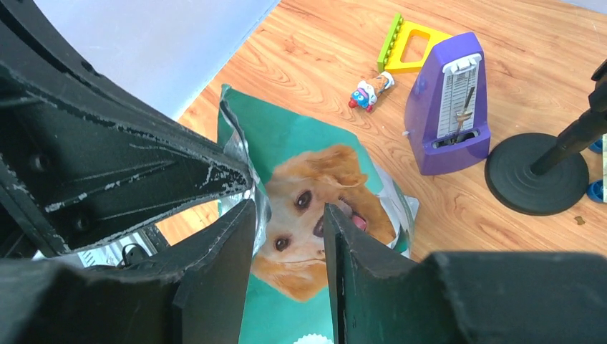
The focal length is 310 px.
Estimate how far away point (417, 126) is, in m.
0.398
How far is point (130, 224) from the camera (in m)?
0.136
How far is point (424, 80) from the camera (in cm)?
33.4
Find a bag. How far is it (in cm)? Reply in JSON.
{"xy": [306, 158], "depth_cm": 19.0}
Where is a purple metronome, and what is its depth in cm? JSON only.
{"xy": [445, 109], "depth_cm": 33.4}
